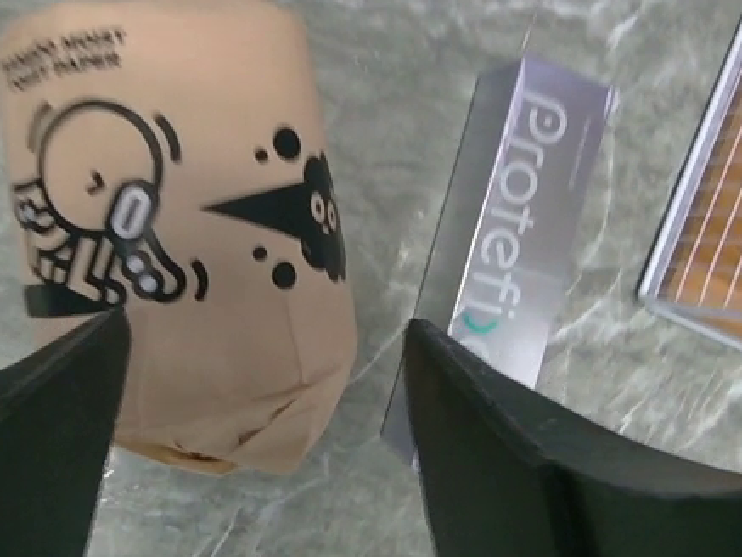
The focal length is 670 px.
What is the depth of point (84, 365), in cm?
12.1
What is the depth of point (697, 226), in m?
0.307
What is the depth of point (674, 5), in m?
0.313
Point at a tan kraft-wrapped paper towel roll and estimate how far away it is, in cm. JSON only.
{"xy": [168, 170], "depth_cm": 17.0}
